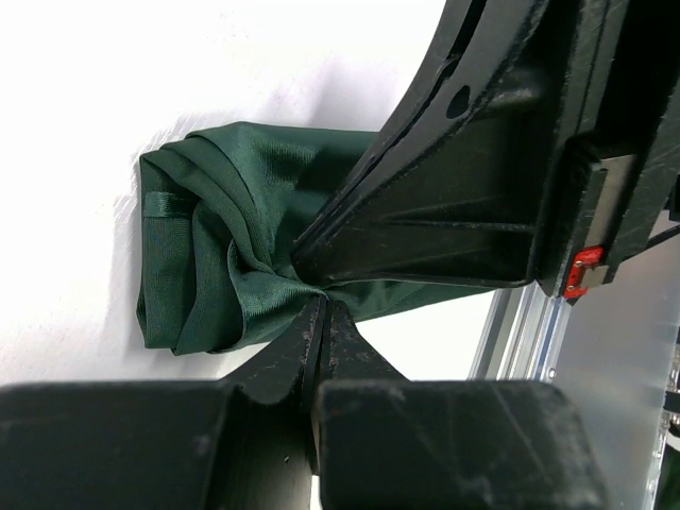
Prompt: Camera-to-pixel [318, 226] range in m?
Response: Approximately 0.134 meters.

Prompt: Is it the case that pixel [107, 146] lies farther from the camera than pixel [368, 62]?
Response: Nope.

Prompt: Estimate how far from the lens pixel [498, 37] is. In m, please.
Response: Approximately 0.092 meters.

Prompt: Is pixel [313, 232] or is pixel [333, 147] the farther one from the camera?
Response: Pixel [333, 147].

